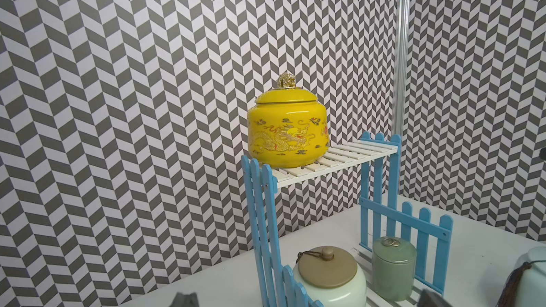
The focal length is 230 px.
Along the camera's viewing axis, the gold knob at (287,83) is 34.5 cm out.
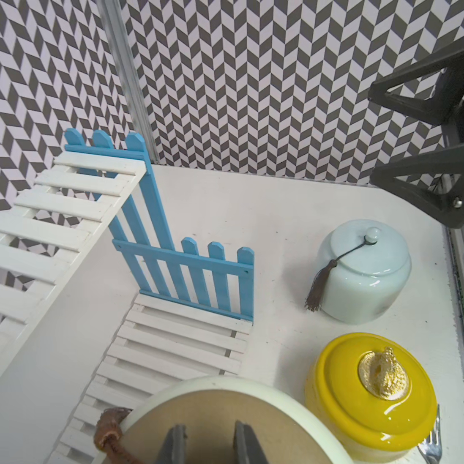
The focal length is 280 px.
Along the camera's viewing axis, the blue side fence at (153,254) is 41.5 cm out.
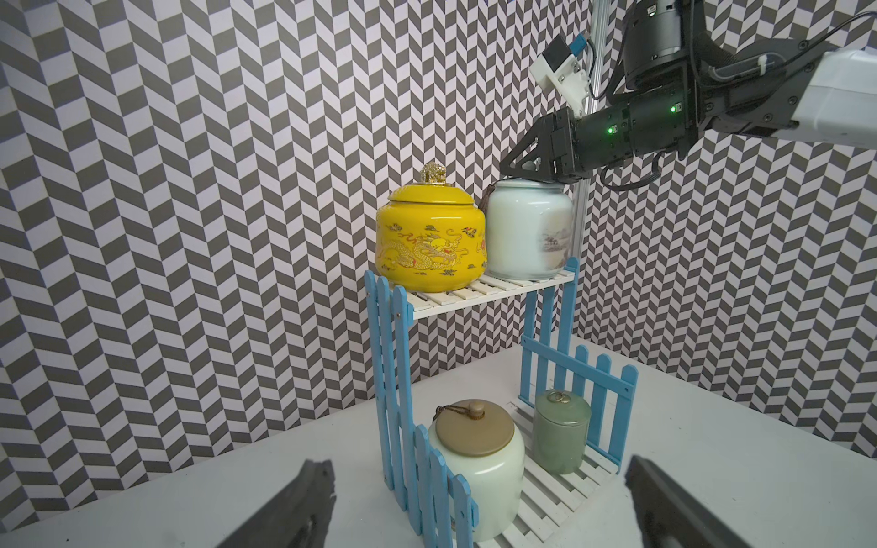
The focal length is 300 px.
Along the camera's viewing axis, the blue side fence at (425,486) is 33.2 cm out.
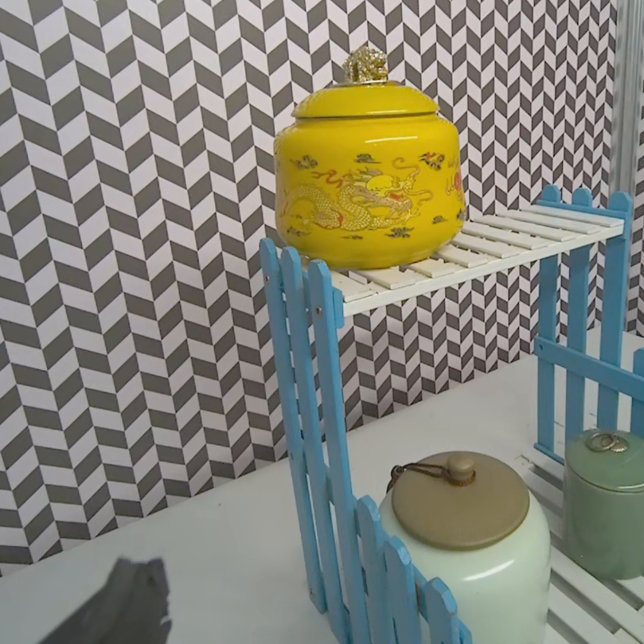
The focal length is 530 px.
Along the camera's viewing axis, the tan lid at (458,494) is 38.5 cm out.
